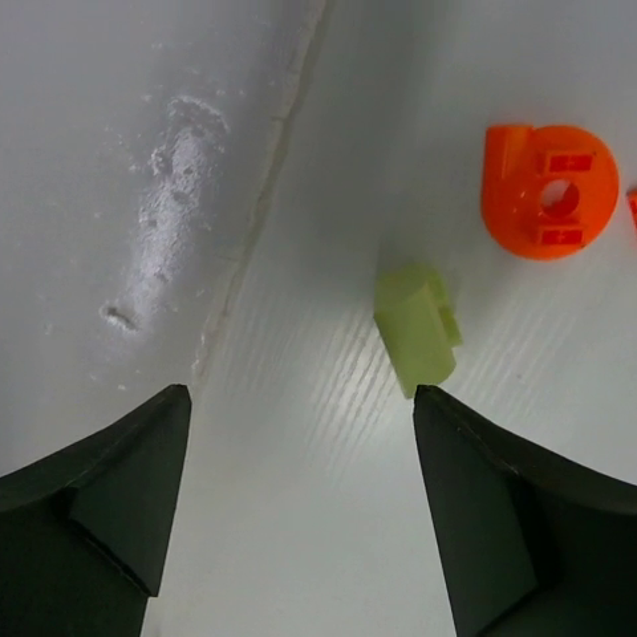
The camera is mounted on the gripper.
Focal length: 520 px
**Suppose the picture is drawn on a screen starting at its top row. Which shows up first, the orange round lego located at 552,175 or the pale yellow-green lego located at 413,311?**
The orange round lego.

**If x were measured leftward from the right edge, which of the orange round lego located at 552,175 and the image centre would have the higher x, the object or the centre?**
The centre.

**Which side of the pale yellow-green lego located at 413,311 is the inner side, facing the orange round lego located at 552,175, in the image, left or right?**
Right.

